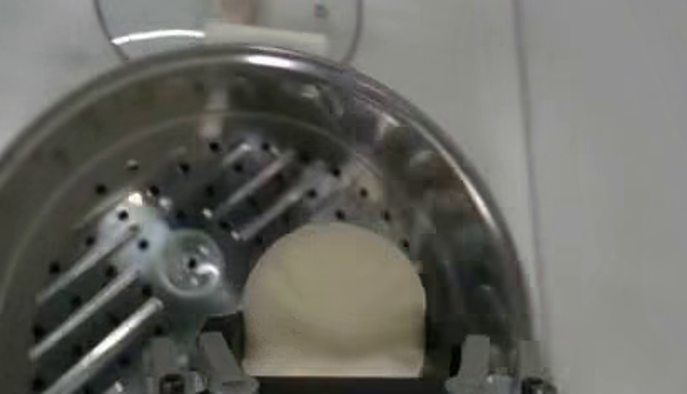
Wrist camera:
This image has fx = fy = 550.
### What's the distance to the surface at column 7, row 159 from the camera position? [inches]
Roughly 10.1 inches

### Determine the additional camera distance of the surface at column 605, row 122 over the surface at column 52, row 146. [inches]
Roughly 8.9 inches

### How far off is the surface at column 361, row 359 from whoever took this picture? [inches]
Roughly 8.8 inches

